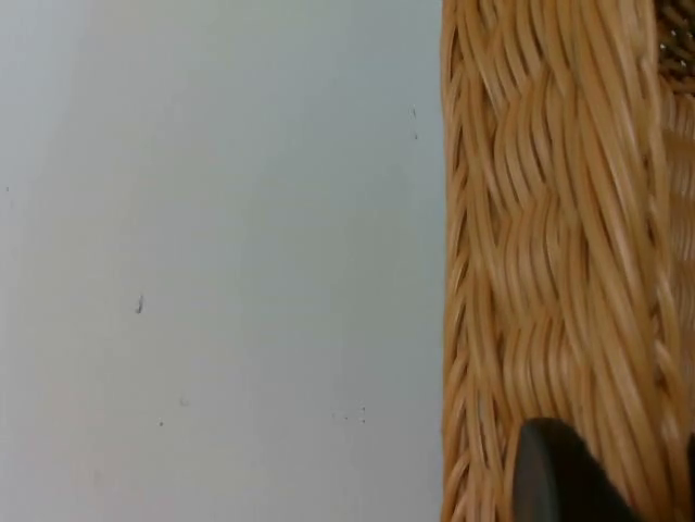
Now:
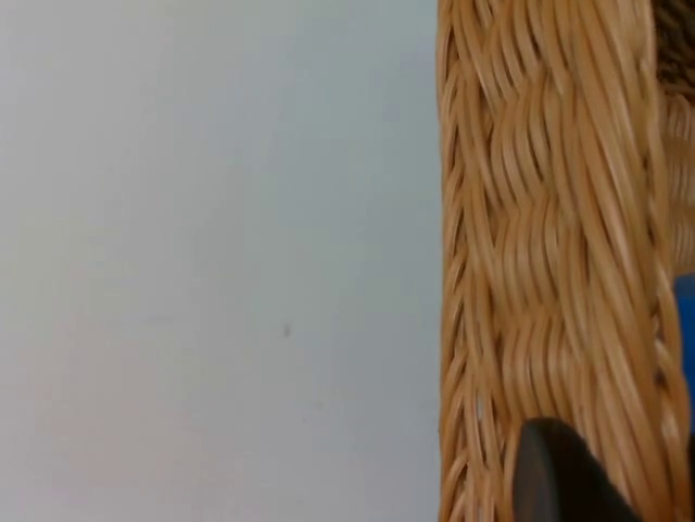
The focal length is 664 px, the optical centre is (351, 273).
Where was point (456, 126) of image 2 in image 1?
moved
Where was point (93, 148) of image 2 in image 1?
out of view
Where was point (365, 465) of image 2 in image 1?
[275, 482]
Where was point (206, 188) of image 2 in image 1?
[46, 119]
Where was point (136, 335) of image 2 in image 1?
out of view
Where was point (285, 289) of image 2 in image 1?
[164, 257]
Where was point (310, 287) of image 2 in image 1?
[201, 253]
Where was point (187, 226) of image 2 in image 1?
[14, 171]
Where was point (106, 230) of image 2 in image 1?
out of view
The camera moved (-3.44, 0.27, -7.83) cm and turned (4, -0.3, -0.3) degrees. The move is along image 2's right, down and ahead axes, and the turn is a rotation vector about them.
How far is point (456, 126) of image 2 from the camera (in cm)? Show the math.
Same point in image 1: it moved, so can't triangulate
Depth by eye: about 17.4 cm
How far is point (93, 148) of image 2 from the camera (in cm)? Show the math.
Same point in image 1: out of view, so can't triangulate
Depth by eye: about 28.3 cm
